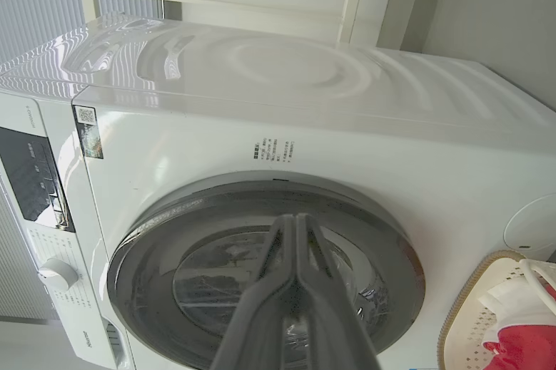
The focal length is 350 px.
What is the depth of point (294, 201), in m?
0.415
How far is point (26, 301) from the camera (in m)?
2.045
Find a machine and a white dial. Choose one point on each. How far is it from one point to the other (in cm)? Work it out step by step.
Machine: pixel (328, 125), depth: about 41.2 cm
White dial: pixel (56, 274), depth: about 54.5 cm
Offset across the image: about 45.6 cm
Depth offset = 54.5 - 41.2 = 13.3 cm
Straight-line distance = sqrt(offset across the image^2 + depth offset^2) = sqrt(45.6^2 + 13.3^2) = 47.5 cm
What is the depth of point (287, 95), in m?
0.477
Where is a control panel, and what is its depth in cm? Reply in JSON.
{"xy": [31, 175], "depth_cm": 45.6}
